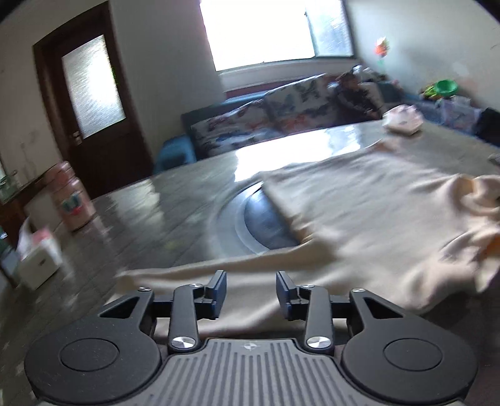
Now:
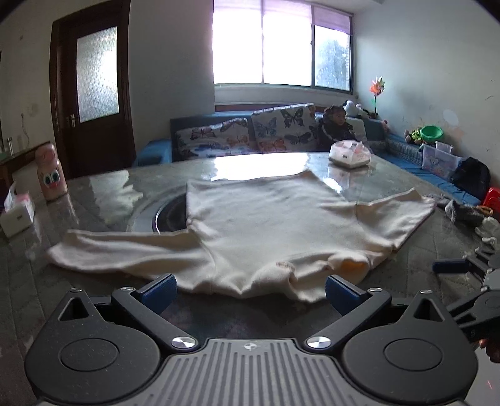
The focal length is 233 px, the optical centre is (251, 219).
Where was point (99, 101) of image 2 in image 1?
[101, 111]
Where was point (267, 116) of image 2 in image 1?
[281, 94]
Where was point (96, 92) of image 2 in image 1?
[95, 104]
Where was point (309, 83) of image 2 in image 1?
[312, 55]
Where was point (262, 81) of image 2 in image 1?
[264, 61]
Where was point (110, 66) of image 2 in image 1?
[105, 75]
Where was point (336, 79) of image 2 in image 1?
[338, 46]
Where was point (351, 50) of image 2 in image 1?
[346, 15]
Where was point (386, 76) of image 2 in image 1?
[389, 36]
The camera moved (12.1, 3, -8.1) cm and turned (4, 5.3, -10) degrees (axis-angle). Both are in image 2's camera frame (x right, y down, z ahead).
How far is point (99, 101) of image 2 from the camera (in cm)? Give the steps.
In image 1: (101, 111)
Lens distortion: too large to triangulate
Depth by eye ≈ 180.5 cm
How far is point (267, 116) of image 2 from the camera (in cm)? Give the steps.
In image 1: (281, 94)
Lens distortion: too large to triangulate
Depth by eye ≈ 188.7 cm
